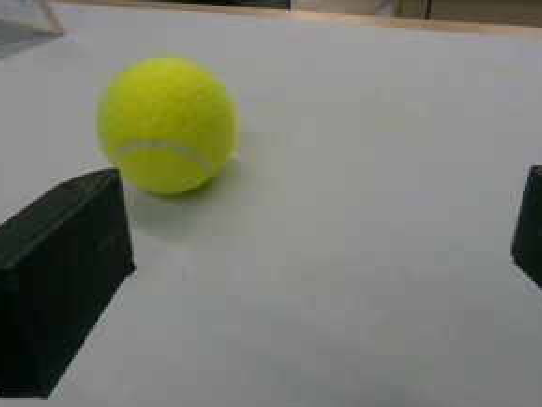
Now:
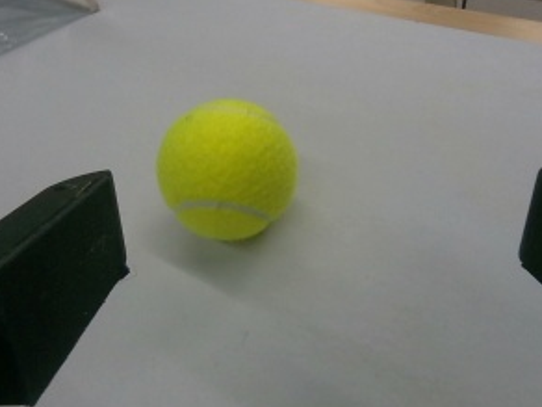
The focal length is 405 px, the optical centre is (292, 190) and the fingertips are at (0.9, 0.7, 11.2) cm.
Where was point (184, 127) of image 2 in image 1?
[119, 76]
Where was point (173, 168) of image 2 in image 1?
[108, 112]
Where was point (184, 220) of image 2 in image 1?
[123, 165]
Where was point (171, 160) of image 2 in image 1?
[107, 106]
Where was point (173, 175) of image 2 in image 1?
[108, 119]
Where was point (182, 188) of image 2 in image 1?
[117, 130]
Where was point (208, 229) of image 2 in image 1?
[146, 173]
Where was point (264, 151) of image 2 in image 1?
[196, 93]
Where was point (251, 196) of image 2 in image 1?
[184, 134]
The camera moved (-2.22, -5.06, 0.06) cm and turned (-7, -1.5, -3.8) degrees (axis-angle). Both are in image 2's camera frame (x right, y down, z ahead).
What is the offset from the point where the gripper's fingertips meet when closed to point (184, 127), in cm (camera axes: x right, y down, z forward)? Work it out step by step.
In image 1: (119, 76)
Lens distortion: small
With the camera's turn undone = (119, 76) rotated by (7, 1.5, 3.8) degrees = (134, 11)
Shift in y = 11 - 127 = -116 px
Pixels from centre = 11 - 190 = -179 px
Depth = (focal length × move down - pixels from centre × move ahead) / shift = (405 × (-5.06) - (-179) × 0.06) / (-116) = (-2049.3 - (-10.74)) / (-116) = -2038.56 / (-116) = 17.6 cm
Right of the camera = (x - centre x) × depth / focal length = (184 - 292) × 17.6 / 405 = -4.7 cm
Down from the camera = (y - centre y) × depth / focal length = (127 - 190) × 17.6 / 405 = -2.7 cm
From the fingertips = (right, down, depth) - fingertips = (-4.7, -2.7, 17.6) - (0.9, 0.7, 11.2) = (-5.6, -3.4, 6.4) cm
Between the fingers? no
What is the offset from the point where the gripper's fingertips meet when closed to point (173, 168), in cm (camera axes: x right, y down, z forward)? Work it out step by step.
In image 1: (108, 112)
Lens distortion: small
With the camera's turn undone = (108, 112) rotated by (7, 1.5, 3.8) degrees = (122, 48)
Shift in y = 48 - 168 = -120 px
Pixels from centre = 48 - 190 = -142 px
Depth = (focal length × move down - pixels from centre × move ahead) / shift = (405 × (-5.06) - (-142) × 0.06) / (-120) = (-2049.3 - (-8.52)) / (-120) = -2040.78 / (-120) = 17.0 cm
Right of the camera = (x - centre x) × depth / focal length = (173 - 292) × 17.0 / 405 = -5.0 cm
Down from the camera = (y - centre y) × depth / focal length = (168 - 190) × 17.0 / 405 = -0.9 cm
From the fingertips = (right, down, depth) - fingertips = (-5.0, -0.9, 17.0) - (0.9, 0.7, 11.2) = (-5.9, -1.6, 5.8) cm
Between the fingers? no
